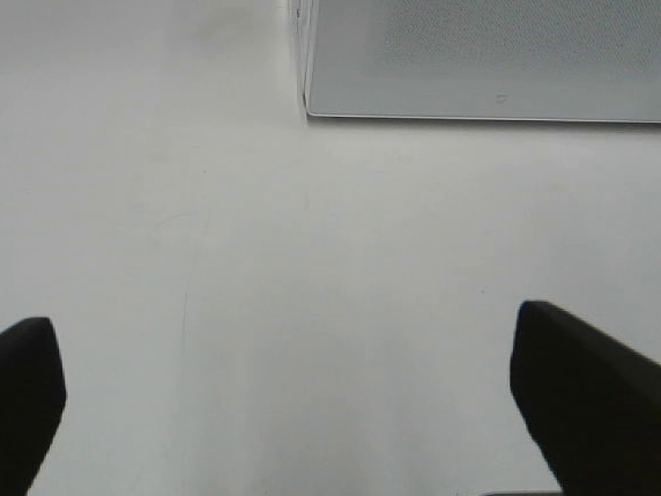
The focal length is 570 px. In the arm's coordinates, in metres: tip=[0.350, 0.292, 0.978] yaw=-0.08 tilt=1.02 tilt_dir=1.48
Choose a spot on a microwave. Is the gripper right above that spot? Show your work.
Microwave: at (400, 44)
Where the gripper would land: below the picture
Gap right in the picture ≈ 0.099 m
Gap up in the picture ≈ 0.357 m
Picture right, in the arm's axes = (cos(yaw), sin(yaw)) = (cos(-0.08), sin(-0.08)) = (0.997, -0.080)
Picture up, in the arm's axes = (-sin(yaw), cos(yaw)) = (0.080, 0.997)
Move = gap right × picture right + gap up × picture up = 0.099 × (0.997, -0.080) + 0.357 × (0.080, 0.997) = (0.127, 0.348) m
New position = tip + move = (0.350, 0.292) + (0.127, 0.348) = (0.477, 0.640) m
Length of the move = √(0.127² + 0.348²) = 0.370 m
Lined up (within 0.02 m)? 0.370 ≥ 0.02, so no
